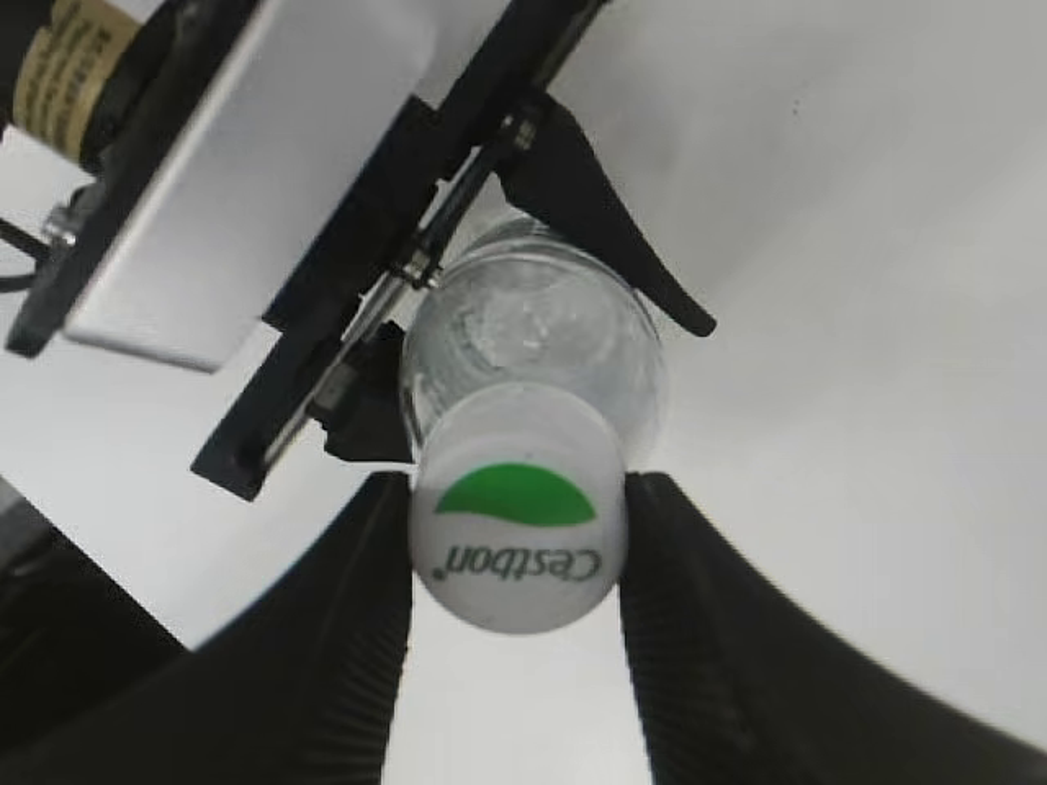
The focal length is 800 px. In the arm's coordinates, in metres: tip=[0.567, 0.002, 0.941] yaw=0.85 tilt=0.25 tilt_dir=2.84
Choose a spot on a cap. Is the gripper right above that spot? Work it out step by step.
Cap: pixel (511, 527)
Spot straight below the gripper: (519, 531)
Gap right in the image ≈ 0.000 m
Gap up in the image ≈ 0.006 m
Image right, in the arm's axes = (cos(yaw), sin(yaw)) = (cos(0.85), sin(0.85)) = (0.660, 0.751)
Image up, in the arm's axes = (-sin(yaw), cos(yaw)) = (-0.751, 0.660)
Move = gap right * image right + gap up * image up = 0.000 * (0.660, 0.751) + 0.006 * (-0.751, 0.660) = (-0.005, 0.004) m
New position = tip + move = (0.567, 0.002) + (-0.005, 0.004) = (0.562, 0.006) m
Distance to move = sqrt((-0.005)^2 + 0.004^2) = 0.006 m
Lined up (within 0.02 m)? 0.006 < 0.02, so yes
